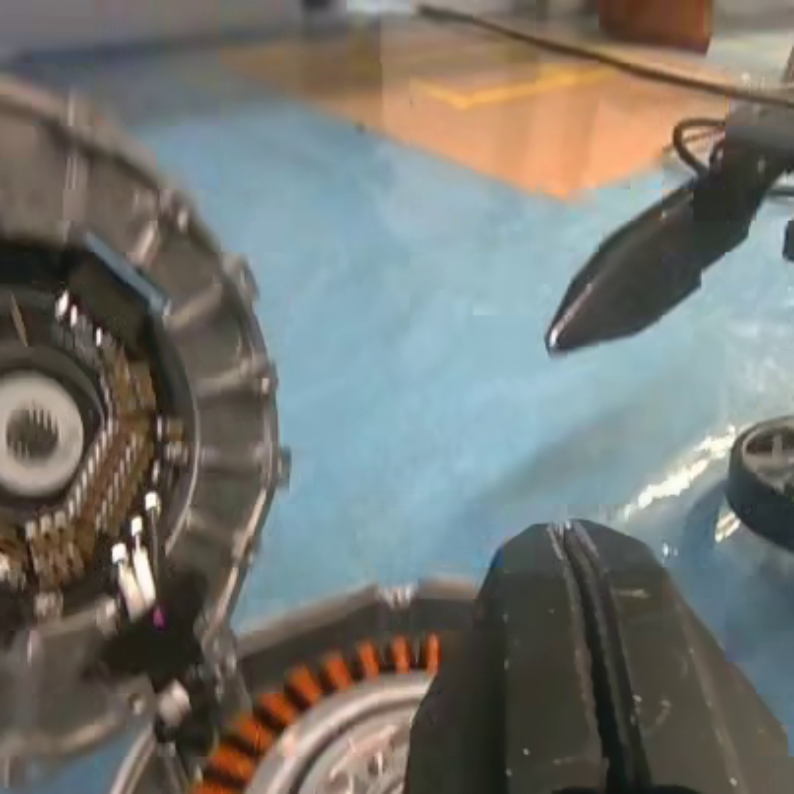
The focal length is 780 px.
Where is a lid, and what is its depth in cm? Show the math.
Location: (64, 462)
Opposite edges: (64, 101), (64, 755)
Size in pixels = 755 − 101 = 654 px
Physical size ≈ 8.8 cm
Distance = focal length × physical size ÷ size in pixels = 780 × 8.8 ÷ 654 = 10.5 cm
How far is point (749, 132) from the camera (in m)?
0.187
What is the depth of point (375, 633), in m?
0.143
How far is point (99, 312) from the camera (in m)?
0.114
